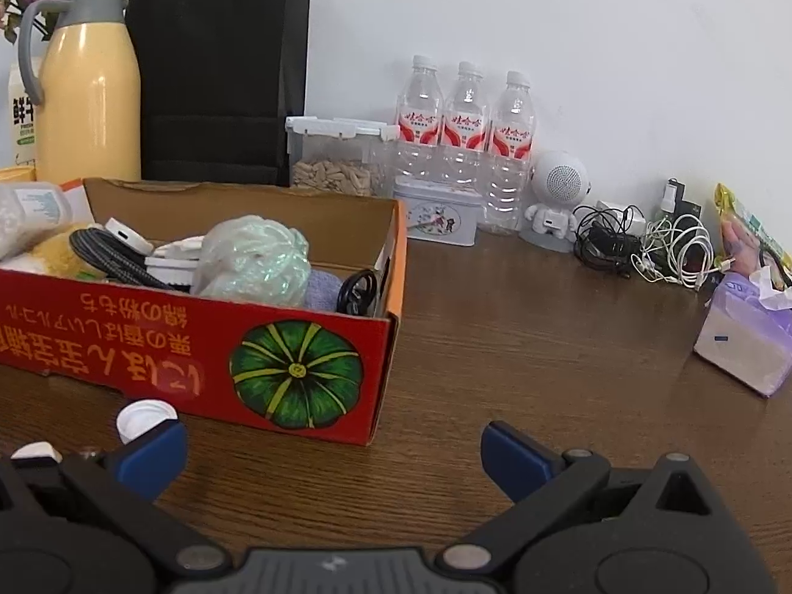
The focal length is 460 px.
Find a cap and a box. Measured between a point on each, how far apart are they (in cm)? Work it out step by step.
Cap: at (143, 414), depth ≈ 19.9 cm
Box: at (442, 213), depth ≈ 50.7 cm
Offset in the image plane ≈ 27.0 cm
Depth offset = 50.7 - 19.9 = 30.8 cm
Distance = √(offset in the image plane² + depth offset²) = √(27.0² + 30.8²) = 41.0 cm
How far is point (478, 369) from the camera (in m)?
0.284
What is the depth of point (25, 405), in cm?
20.6
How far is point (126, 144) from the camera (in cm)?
46.9
